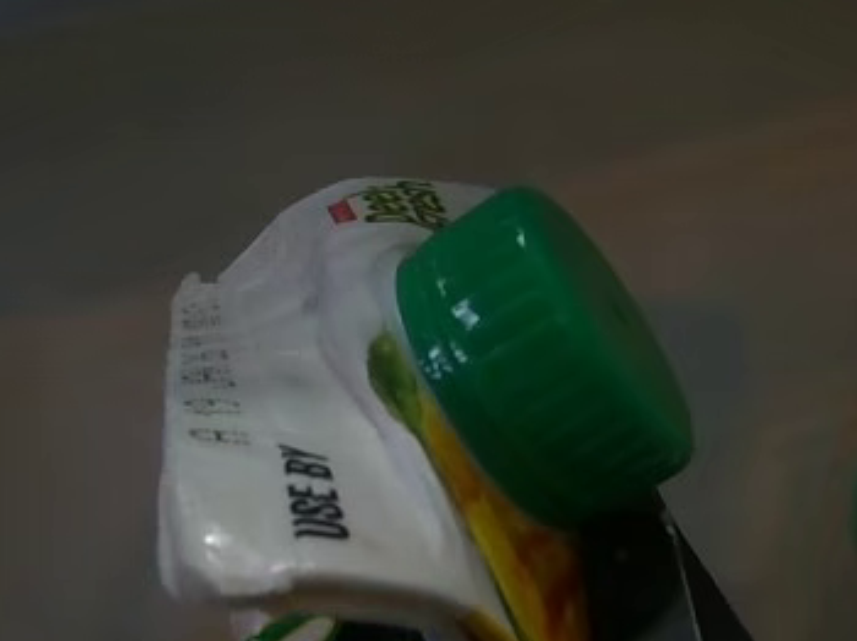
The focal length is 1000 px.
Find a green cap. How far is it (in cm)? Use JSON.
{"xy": [544, 368], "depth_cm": 6.8}
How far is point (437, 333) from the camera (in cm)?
7.0
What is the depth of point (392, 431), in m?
0.067
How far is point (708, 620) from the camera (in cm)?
7.0
